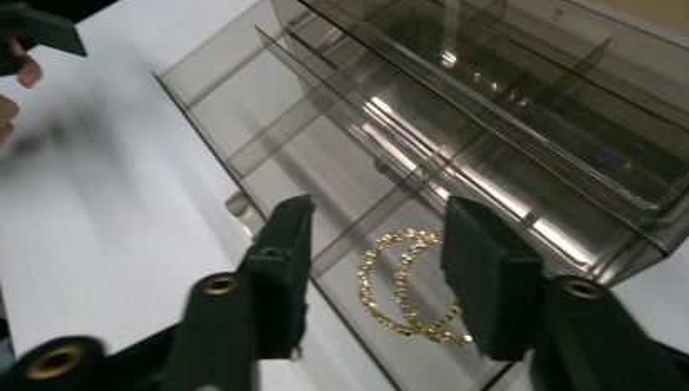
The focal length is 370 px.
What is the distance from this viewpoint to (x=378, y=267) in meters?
0.225

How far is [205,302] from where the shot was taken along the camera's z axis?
63mm

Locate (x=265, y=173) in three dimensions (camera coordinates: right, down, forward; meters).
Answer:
(-0.060, -0.017, 0.278)

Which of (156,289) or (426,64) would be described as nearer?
(426,64)

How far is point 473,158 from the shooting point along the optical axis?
0.246 meters

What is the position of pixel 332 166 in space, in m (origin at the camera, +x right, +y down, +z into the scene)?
(-0.009, -0.021, 0.268)

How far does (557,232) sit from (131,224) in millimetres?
298

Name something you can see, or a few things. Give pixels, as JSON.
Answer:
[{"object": "open drawer", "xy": [264, 138]}]

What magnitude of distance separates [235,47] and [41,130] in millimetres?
268

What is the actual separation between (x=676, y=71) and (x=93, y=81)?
488mm

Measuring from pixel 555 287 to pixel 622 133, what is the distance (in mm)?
219

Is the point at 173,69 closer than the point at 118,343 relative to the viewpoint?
Yes

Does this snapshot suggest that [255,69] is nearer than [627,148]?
No

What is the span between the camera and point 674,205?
11.2 centimetres

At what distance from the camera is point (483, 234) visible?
0.076 meters

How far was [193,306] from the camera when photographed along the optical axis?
0.062 meters

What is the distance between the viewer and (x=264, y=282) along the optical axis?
0.071m

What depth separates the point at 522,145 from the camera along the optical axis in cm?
13.1
